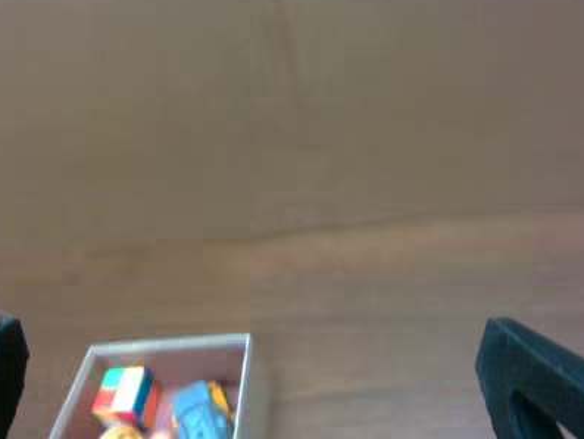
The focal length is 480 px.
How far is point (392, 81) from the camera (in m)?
0.565
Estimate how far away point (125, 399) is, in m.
0.515
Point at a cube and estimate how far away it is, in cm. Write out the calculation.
Position in the image: (130, 392)
Edge pixels: (98, 395), (158, 398)
Apparent size = √((158 − 98)² + (398 − 395)²) = 60 px
Real size ≈ 6.7 cm
Distance from the camera = focal length × real size ÷ apparent size = 480 × 6.7 ÷ 60 = 53.6 cm
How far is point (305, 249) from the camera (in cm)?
70.7
